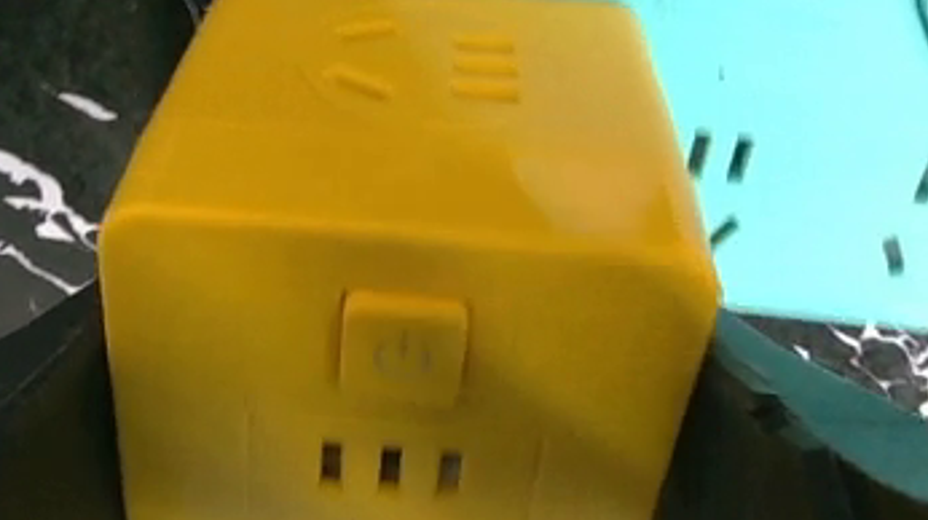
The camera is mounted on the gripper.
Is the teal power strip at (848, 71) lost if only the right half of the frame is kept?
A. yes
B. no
B. no

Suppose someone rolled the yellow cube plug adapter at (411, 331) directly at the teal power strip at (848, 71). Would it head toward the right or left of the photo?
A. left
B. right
B. right

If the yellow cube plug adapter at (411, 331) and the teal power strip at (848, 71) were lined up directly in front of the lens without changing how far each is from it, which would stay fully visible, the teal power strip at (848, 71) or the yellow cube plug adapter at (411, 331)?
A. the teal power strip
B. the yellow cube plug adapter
B. the yellow cube plug adapter

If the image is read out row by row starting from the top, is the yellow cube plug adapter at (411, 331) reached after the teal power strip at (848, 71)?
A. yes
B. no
A. yes

